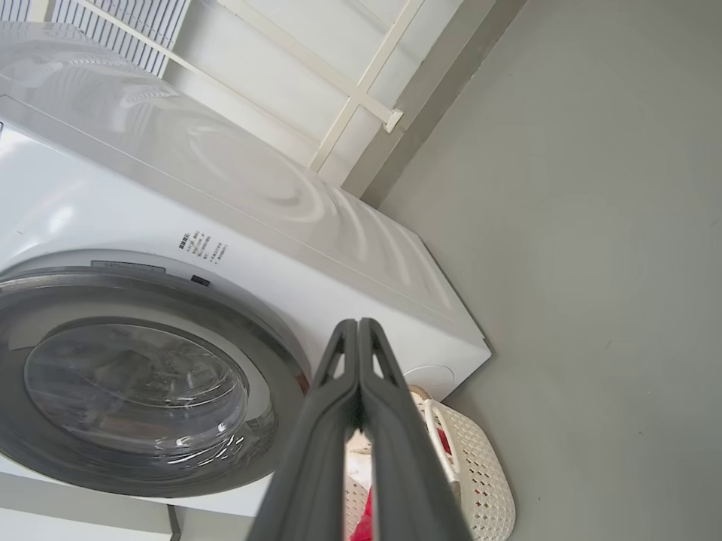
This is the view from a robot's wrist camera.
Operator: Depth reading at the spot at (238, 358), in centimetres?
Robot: Around 44.1 cm.
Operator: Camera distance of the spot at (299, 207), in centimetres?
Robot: It's about 51.2 cm away.
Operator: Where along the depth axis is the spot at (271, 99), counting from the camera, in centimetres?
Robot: I'd say 108.2 cm.
